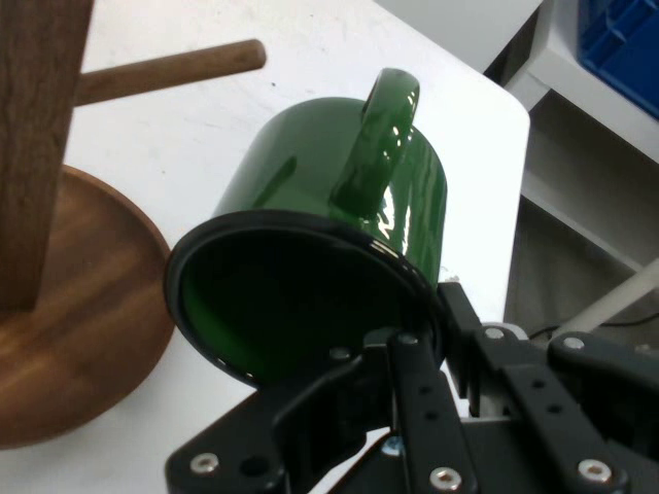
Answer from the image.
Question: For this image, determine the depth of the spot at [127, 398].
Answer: 284 millimeters.

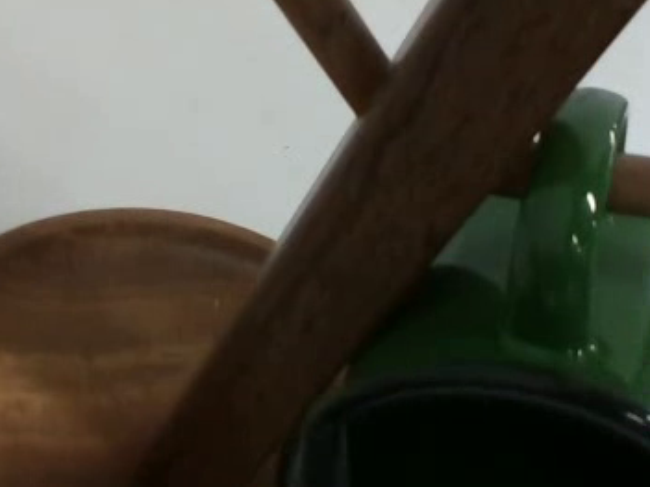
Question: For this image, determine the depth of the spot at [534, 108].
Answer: 163 millimeters.

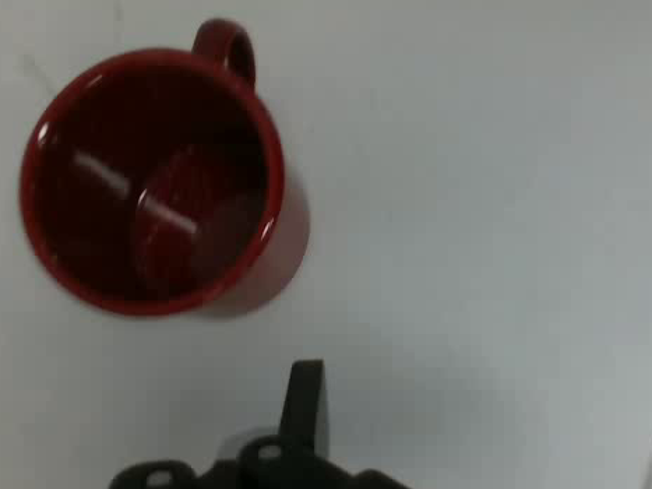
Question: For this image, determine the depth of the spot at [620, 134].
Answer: 376 millimeters.

